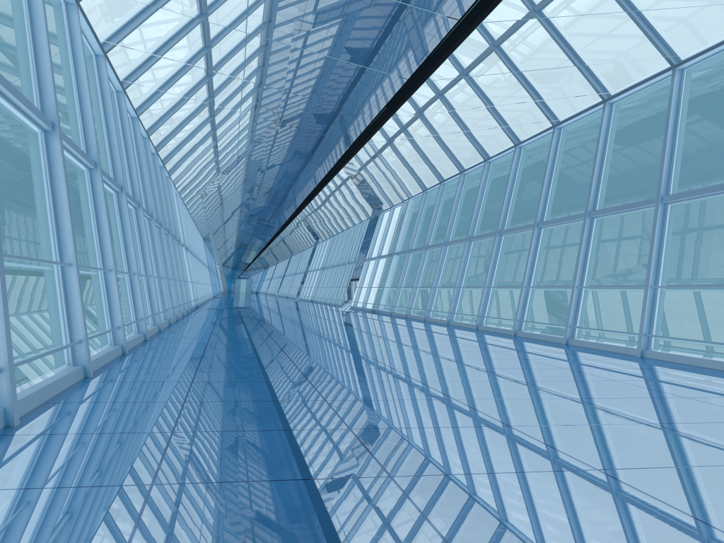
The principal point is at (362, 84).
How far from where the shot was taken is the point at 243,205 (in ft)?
79.3

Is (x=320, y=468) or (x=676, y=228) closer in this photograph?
(x=320, y=468)

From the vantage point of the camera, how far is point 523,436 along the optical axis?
3.46 metres

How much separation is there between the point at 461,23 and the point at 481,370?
12.4 ft

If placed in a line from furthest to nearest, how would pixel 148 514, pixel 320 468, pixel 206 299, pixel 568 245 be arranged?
pixel 568 245 > pixel 206 299 > pixel 320 468 > pixel 148 514

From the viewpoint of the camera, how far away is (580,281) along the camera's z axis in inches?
419

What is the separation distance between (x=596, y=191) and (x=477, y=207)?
601cm

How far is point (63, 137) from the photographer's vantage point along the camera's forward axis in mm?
6229

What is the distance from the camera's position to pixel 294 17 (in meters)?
7.25

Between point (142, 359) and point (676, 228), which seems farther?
point (676, 228)

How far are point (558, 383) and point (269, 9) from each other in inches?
197

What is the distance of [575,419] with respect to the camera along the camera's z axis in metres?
3.98

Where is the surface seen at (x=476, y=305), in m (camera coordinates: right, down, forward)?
(6.13, 11.77, 31.91)

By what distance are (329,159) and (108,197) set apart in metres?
9.00

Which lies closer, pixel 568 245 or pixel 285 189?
pixel 285 189

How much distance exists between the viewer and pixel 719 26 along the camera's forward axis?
818cm

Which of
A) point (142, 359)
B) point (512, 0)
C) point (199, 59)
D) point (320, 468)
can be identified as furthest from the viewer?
point (199, 59)

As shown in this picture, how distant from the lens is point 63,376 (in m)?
4.64

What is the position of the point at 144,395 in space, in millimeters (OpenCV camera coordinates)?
(-1612, 2303, 4439)

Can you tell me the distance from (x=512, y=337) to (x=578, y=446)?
8.91 metres

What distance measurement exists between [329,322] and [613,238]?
28770 mm

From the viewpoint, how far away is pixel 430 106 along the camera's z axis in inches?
387

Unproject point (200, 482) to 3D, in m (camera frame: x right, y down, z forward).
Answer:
(-0.67, 1.66, 2.50)
